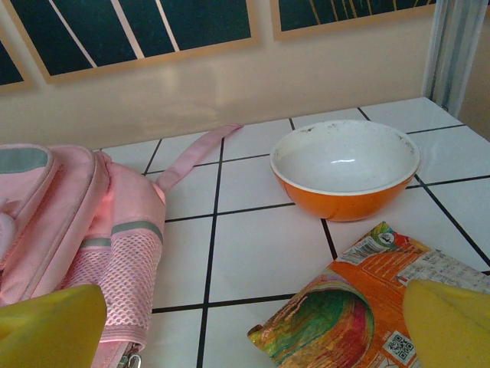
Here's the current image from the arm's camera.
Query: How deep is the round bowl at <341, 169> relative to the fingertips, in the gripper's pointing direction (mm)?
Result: 199 millimetres
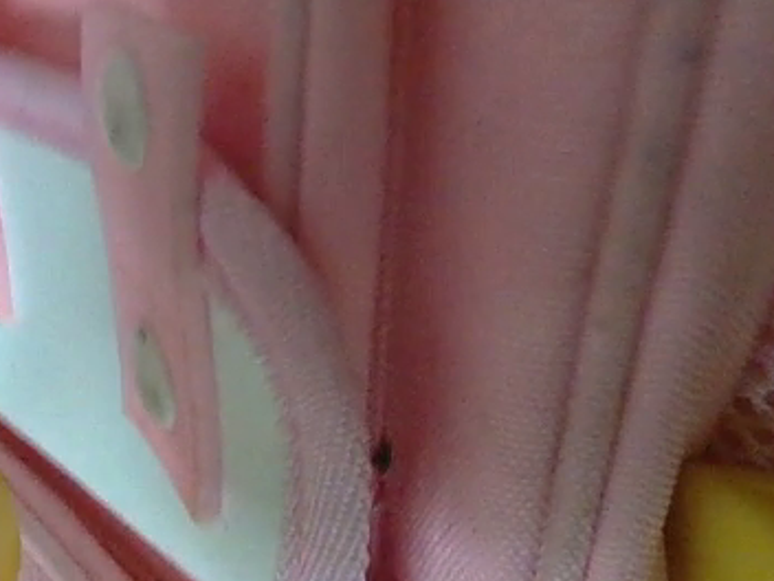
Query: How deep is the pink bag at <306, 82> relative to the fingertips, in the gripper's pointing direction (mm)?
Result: 22 millimetres
